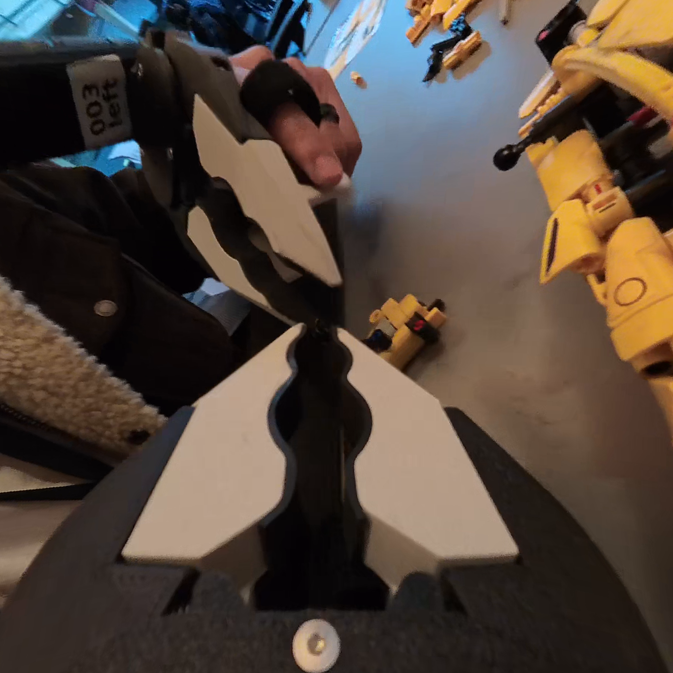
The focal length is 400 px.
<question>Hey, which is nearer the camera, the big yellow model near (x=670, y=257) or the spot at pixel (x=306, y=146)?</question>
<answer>big yellow model near (x=670, y=257)</answer>
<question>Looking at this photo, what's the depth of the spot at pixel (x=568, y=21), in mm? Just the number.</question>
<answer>175</answer>
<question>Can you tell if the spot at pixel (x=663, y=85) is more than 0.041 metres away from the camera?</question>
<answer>Yes.</answer>
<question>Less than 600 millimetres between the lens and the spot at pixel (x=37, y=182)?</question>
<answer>Yes.</answer>
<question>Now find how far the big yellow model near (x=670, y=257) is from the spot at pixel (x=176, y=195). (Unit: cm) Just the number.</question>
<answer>20.8</answer>
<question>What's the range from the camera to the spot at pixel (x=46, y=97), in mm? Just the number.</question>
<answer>181</answer>
